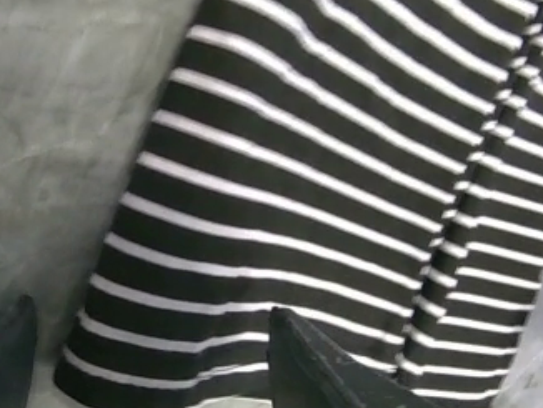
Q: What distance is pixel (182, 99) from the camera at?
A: about 14.2 centimeters
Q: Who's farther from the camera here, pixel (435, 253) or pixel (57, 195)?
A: pixel (435, 253)
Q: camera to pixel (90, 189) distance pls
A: about 14.5 centimeters
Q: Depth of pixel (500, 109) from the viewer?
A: about 21.6 centimeters
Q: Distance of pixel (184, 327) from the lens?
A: about 15.2 centimeters
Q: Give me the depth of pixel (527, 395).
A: about 36.0 centimeters
